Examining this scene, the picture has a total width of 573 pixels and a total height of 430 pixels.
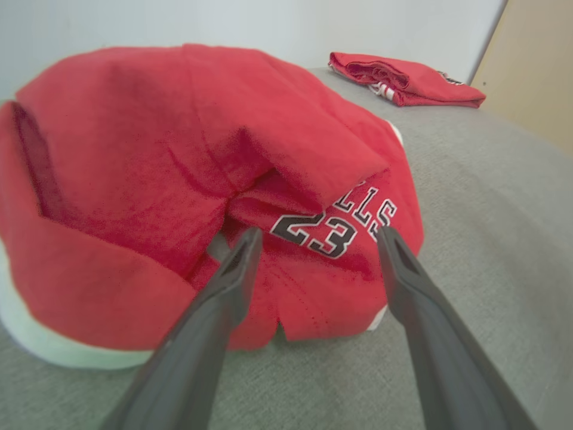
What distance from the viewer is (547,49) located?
0.896 meters

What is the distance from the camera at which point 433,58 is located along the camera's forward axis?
0.931m

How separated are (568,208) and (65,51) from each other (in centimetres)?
68.4

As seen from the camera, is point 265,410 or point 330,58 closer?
point 265,410

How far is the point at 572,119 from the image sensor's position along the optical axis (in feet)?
3.049

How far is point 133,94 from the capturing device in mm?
115

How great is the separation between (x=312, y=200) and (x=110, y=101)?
89mm

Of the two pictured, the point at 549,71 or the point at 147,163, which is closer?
the point at 147,163

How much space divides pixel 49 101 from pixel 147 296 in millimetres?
79

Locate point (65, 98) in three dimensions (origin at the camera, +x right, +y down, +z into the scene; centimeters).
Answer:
(-8.0, -4.2, 11.1)

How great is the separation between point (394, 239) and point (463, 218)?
169 mm

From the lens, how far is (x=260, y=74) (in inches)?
5.51

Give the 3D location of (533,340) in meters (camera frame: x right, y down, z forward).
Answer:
(0.156, 0.080, 0.160)

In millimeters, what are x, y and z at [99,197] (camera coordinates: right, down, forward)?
(-67, -6, 110)

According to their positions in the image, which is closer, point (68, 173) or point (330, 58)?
point (68, 173)

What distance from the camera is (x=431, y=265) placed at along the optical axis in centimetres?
18.2

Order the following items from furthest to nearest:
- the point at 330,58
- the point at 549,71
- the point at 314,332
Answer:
the point at 549,71, the point at 330,58, the point at 314,332

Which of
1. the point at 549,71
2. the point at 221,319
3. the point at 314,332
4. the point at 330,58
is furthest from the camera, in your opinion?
the point at 549,71

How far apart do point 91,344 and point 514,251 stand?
0.274 m

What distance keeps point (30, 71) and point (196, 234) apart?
0.492m

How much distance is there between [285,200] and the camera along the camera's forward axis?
14.0 centimetres

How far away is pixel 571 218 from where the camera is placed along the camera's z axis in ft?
0.858

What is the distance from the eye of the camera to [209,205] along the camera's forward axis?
0.421 ft
